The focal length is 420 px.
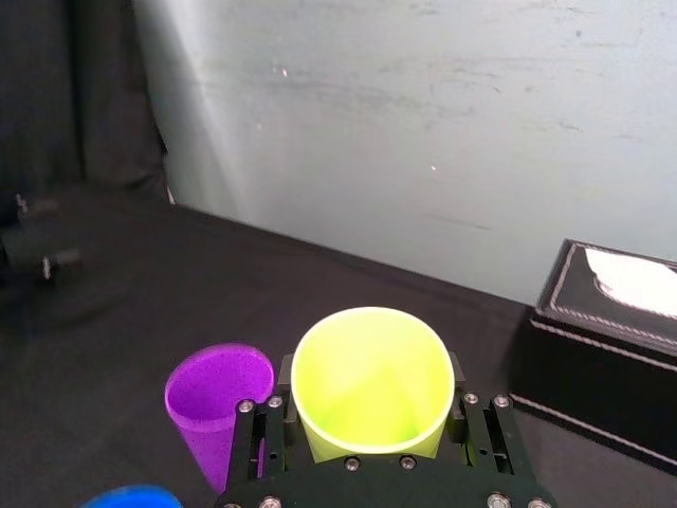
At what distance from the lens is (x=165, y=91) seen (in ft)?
3.294

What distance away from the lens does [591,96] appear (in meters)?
0.546

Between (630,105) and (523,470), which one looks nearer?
(523,470)

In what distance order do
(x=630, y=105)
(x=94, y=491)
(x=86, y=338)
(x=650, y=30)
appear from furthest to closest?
1. (x=630, y=105)
2. (x=650, y=30)
3. (x=86, y=338)
4. (x=94, y=491)

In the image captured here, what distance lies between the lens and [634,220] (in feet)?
1.912

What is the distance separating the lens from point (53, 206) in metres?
0.410

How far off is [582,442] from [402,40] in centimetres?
59.8

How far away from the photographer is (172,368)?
37.3cm

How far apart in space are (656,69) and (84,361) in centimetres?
70.8

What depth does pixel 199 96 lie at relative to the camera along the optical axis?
950 mm

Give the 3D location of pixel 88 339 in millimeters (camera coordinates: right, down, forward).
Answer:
(-252, 78, 409)

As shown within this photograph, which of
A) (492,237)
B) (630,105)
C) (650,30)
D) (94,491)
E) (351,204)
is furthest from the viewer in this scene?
(351,204)

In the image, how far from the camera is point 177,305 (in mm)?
456

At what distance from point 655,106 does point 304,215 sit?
25.27 inches

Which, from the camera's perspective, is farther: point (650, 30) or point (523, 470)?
point (650, 30)

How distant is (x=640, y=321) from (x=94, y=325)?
1.575ft

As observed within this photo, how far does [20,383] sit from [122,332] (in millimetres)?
89

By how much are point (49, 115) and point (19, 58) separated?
93 mm

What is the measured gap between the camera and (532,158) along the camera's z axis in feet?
2.034

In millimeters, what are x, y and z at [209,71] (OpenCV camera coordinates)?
(-288, -411, 899)

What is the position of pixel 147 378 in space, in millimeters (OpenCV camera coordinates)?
(-171, 103, 363)

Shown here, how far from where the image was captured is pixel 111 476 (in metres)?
0.285

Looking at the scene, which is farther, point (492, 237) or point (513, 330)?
point (492, 237)
